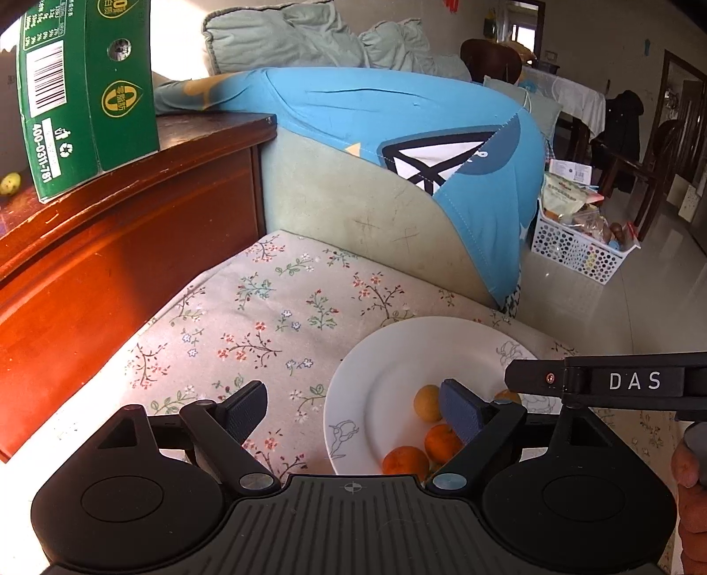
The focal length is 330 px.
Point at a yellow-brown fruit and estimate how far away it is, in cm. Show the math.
Location: (427, 403)
Endpoints: (424, 385), (428, 423)
Span in the image = sqrt((428 - 424)^2 + (423 - 385)^2) = 38 px
Real span: about 2.9 cm
Depth = focal length * real span / span in the image = 330 * 2.9 / 38 = 25.2 cm
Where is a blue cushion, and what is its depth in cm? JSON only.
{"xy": [398, 133], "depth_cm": 28.3}
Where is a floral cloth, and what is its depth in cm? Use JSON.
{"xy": [265, 319], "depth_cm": 31.9}
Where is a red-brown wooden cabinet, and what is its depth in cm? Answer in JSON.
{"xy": [133, 248], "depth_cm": 26.3}
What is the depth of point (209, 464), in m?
0.07
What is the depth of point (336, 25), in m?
0.66
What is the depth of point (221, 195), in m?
0.34
